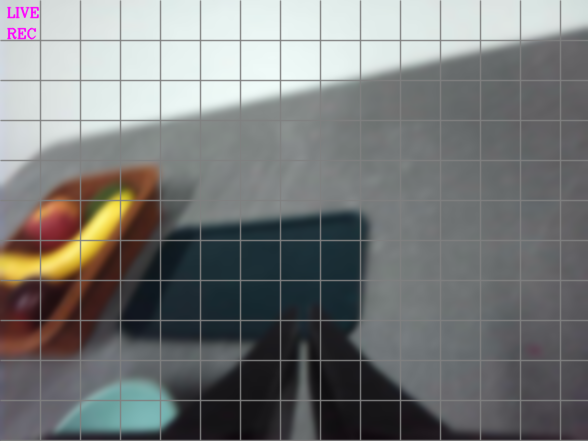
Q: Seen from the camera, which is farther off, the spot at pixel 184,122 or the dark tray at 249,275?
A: the spot at pixel 184,122
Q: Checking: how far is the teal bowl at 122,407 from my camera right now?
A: 13.6 inches
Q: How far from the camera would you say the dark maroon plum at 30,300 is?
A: 17.3 inches
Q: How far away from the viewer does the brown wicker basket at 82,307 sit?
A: 17.5 inches
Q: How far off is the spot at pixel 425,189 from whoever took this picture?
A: 18.4 inches
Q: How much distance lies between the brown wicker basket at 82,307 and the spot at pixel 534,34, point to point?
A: 28.3 inches
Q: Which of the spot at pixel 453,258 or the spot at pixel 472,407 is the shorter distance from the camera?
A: the spot at pixel 472,407
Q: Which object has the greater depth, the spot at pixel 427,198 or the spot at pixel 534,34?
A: the spot at pixel 534,34
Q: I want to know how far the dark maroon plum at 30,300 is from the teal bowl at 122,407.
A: 7.1 inches
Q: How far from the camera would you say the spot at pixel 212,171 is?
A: 25.3 inches
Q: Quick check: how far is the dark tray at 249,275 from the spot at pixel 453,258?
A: 8.3 inches
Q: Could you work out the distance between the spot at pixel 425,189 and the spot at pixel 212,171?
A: 13.0 inches
